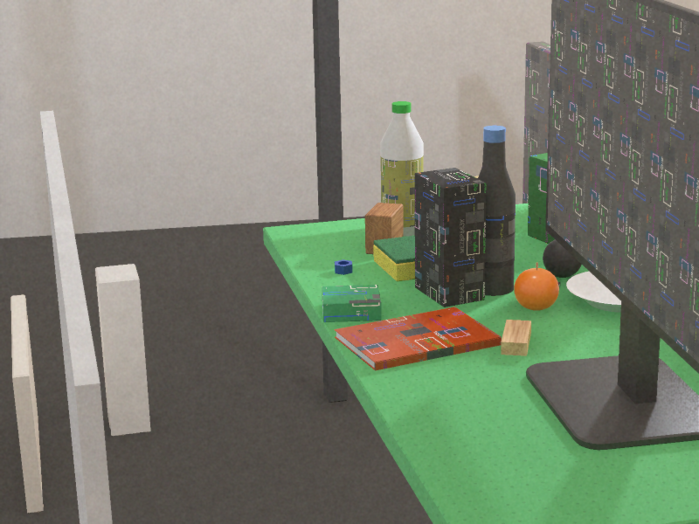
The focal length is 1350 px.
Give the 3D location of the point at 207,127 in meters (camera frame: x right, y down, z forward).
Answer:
(-0.554, -0.527, 5.270)

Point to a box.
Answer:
[351,303]

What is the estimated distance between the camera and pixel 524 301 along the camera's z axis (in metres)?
1.797

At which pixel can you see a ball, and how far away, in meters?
(559, 260), 1.906 meters

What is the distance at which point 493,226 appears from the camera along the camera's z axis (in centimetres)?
184.0

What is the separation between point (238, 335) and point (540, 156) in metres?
2.319

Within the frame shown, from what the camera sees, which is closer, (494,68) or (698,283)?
(698,283)

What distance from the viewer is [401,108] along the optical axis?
6.856 feet

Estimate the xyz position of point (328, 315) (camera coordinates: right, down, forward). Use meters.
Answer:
(-0.028, 0.071, 1.787)

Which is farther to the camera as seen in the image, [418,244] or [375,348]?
[418,244]

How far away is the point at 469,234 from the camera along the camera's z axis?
181.6cm

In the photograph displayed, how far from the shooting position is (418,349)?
1.665 metres

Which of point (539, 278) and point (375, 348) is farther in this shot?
point (539, 278)

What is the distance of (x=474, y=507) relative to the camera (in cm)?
131.4

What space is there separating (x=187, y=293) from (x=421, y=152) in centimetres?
263.8

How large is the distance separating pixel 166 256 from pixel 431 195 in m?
3.322

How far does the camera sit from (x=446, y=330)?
1.724 m

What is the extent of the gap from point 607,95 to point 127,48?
3864 millimetres

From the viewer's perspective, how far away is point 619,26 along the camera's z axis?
4.718ft
